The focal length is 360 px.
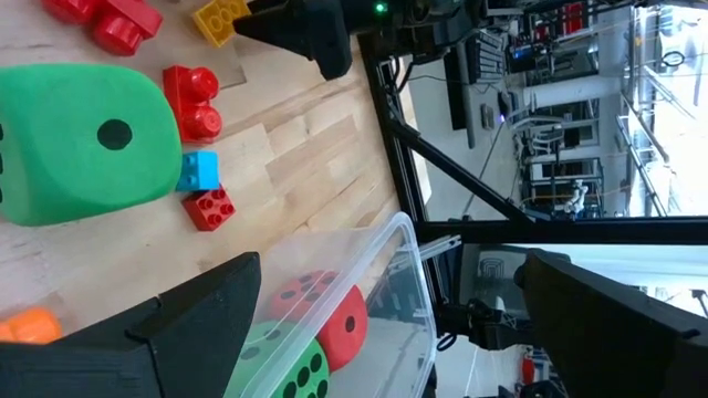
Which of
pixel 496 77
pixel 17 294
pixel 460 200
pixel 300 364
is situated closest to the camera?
pixel 17 294

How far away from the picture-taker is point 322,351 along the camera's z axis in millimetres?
338

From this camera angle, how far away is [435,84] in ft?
3.313

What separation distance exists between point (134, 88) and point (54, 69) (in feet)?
0.116

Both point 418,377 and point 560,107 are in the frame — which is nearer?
point 418,377

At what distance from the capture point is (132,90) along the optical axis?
0.662 feet

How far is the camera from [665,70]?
4115mm

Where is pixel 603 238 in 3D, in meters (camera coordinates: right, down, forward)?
(0.389, 0.057, 0.561)

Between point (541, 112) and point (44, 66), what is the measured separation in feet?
17.825

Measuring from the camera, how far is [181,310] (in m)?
0.069

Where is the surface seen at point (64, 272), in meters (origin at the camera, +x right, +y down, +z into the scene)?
(-0.193, 0.046, 0.234)

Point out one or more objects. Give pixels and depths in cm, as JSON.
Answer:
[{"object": "green die", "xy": [76, 144], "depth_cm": 17.7}]

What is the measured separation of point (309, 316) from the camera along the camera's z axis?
22.7cm

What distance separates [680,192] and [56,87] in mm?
5783

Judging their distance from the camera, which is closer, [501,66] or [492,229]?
[492,229]

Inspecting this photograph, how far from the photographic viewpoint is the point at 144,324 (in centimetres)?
6.4

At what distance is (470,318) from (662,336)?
78.2cm

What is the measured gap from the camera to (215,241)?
1.102 ft
